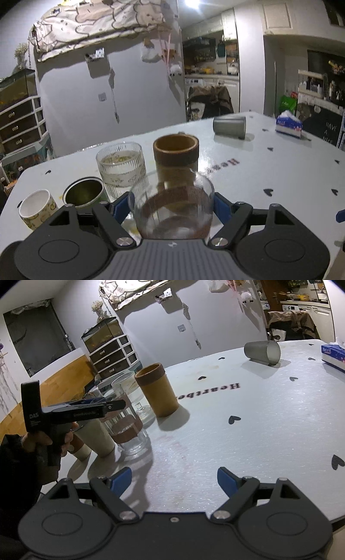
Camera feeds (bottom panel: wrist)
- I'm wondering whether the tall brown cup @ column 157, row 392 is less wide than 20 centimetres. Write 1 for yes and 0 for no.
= 1
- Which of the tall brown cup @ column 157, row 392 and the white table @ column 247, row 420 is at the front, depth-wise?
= white table
